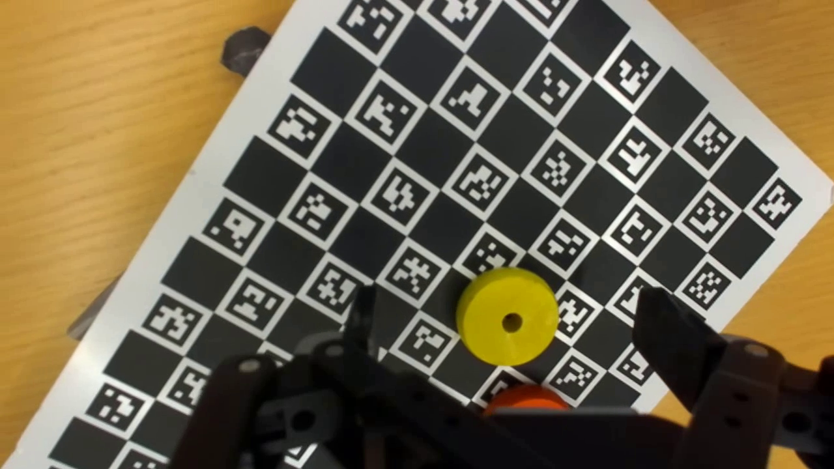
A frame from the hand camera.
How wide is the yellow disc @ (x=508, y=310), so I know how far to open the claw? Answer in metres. I'd put it at 0.037 m.
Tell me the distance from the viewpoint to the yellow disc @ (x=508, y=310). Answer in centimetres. Close to 16.9 cm.
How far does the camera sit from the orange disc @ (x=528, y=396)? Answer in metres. 0.181 m, roughly.
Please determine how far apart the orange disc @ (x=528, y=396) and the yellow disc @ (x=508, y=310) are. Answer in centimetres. Straight line: 3.8 cm.
